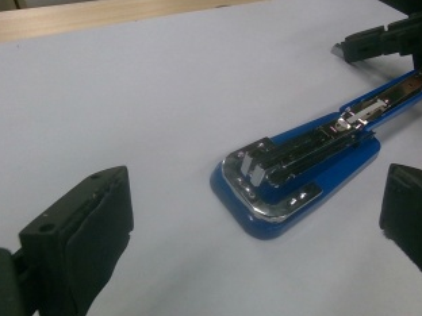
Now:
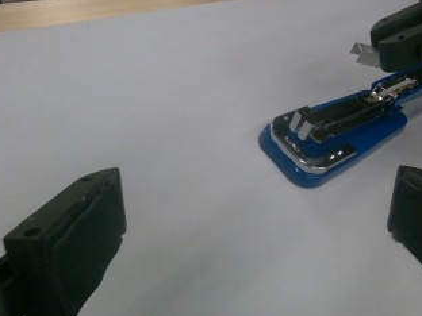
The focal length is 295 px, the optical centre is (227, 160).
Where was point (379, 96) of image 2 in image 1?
[347, 124]
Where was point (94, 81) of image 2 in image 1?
[17, 116]
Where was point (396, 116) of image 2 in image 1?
[369, 143]
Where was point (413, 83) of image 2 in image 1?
[385, 104]
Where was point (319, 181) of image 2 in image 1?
[280, 230]
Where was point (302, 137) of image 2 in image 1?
[255, 182]
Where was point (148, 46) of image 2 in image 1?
[89, 69]
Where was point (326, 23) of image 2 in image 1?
[294, 35]
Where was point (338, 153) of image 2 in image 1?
[301, 196]
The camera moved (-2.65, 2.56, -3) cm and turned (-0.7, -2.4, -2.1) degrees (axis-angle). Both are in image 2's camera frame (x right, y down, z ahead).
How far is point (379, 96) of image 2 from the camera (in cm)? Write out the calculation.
Match in image 1: (347, 124)
Lens distortion: small
With the camera's turn undone = (347, 124) rotated by (0.7, 2.4, 2.1) degrees = (363, 124)
Shift in y = 124 - 96 = 28 px
Pixels from centre = 124 - 160 = -36 px
Depth = (focal length · move down - pixels from centre · move ahead) / shift = (295 · 2.56 - (-36) · (-3)) / 28 = (755.2 - 108) / 28 = 647.2 / 28 = 23.1 cm
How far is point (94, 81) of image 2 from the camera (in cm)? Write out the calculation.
Match in image 1: (17, 116)
Lens distortion: small
With the camera's turn undone = (17, 116) rotated by (0.7, 2.4, 2.1) degrees = (36, 106)
Shift in x = 36 - 94 = -58 px
Pixels from centre = 36 - 227 = -191 px
Depth = (focal length · move right - pixels from centre · move ahead) / shift = (295 · (-2.65) - (-191) · (-3)) / (-58) = (-781.75 - 573) / (-58) = -1354.75 / (-58) = 23.4 cm
